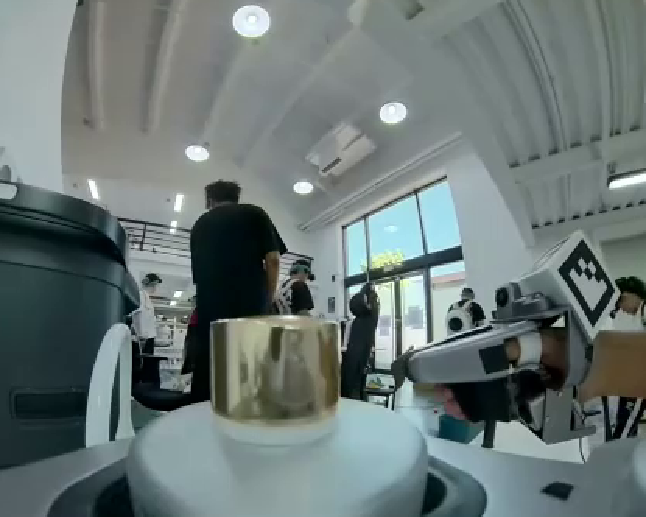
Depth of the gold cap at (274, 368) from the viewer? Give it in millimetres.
67 millimetres.
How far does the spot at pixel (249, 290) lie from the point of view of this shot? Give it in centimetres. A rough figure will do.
113 centimetres.
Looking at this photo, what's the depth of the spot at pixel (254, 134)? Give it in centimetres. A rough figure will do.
522 centimetres.
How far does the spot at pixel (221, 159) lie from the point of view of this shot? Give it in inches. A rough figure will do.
224 inches.
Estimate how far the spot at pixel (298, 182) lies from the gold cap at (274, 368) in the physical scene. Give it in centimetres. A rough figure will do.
636 centimetres.
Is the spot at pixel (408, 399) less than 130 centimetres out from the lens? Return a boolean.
False
